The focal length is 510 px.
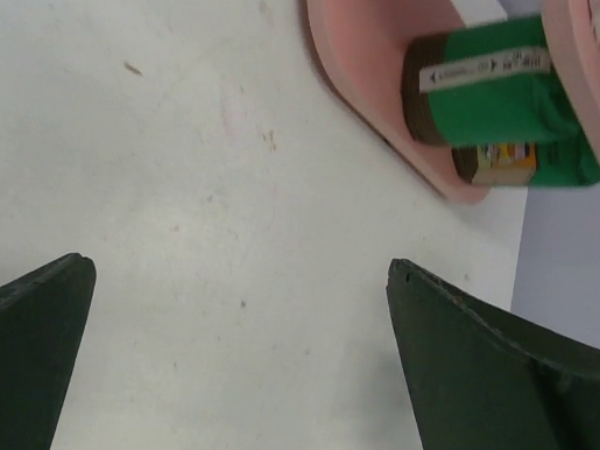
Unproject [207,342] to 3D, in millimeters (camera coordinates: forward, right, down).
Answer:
(355, -66, 83)

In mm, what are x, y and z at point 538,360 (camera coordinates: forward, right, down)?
(78, 35, 20)

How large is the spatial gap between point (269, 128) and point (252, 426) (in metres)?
0.231

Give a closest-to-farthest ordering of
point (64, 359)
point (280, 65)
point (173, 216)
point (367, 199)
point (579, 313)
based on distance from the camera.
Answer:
point (64, 359) → point (173, 216) → point (280, 65) → point (367, 199) → point (579, 313)

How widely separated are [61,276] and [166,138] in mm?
210

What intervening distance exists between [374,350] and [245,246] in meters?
0.214

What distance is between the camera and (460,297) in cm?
11.0

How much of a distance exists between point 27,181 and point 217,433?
22.5 cm

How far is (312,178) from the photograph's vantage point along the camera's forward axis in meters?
0.432

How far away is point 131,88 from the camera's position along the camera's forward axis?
11.66 inches

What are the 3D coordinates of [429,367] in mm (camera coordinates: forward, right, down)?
(118, 29, 32)

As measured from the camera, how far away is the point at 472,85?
435 millimetres

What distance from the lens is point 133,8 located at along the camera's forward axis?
294 millimetres

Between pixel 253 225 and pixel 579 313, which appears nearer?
pixel 253 225

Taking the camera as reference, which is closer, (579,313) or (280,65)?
(280,65)

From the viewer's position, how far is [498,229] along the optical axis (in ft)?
2.461

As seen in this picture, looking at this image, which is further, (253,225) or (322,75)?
(322,75)

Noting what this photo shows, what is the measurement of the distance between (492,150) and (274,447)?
357 millimetres

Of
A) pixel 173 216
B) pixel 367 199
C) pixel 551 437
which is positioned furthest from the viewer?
pixel 367 199

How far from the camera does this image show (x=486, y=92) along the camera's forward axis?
1.416ft

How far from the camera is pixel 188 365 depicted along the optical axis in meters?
0.343

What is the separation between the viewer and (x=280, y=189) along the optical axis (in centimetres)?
40.3
